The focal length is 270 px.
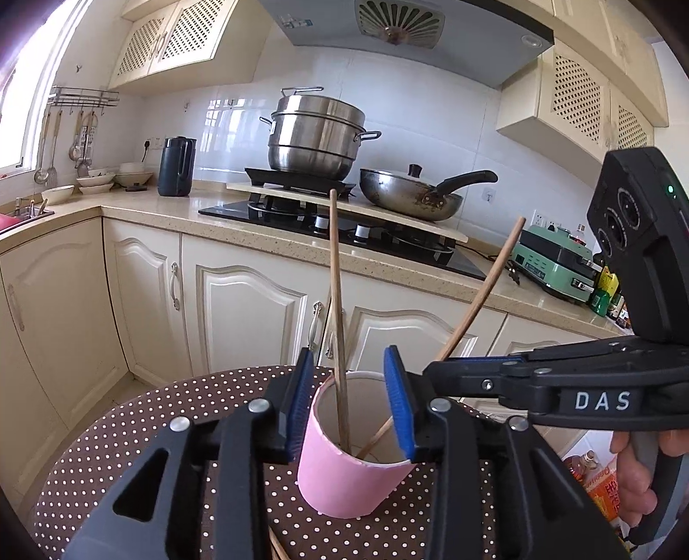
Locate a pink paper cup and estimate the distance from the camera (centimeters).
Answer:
(349, 474), 11.3 centimeters

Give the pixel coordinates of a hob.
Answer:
[344,231]

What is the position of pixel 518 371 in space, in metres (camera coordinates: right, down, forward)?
(0.071, 0.037, 0.088)

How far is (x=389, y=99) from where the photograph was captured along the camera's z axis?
822 mm

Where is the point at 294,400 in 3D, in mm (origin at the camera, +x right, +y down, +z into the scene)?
(-17, 41, 83)

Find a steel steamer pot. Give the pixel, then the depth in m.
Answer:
(316, 136), 0.616 m

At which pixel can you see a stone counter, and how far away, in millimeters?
(141, 210), 530 millimeters

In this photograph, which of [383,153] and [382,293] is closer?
[382,293]

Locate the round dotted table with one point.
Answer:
[127,448]

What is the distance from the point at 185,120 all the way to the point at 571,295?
1.655 metres

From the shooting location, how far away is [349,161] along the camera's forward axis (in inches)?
27.51

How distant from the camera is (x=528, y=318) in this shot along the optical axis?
19.54 inches

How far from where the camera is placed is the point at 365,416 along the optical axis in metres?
0.178

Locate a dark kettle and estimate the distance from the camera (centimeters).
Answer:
[176,167], 72.2 centimeters

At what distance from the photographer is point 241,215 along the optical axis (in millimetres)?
614

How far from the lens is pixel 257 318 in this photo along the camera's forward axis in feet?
1.965

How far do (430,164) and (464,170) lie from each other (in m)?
0.134

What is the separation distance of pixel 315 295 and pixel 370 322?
0.130 meters

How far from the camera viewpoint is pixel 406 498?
0.546ft

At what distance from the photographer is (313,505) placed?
147 millimetres

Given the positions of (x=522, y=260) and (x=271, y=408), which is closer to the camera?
(x=271, y=408)

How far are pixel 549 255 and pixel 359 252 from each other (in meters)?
0.586

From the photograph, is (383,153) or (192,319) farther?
(383,153)
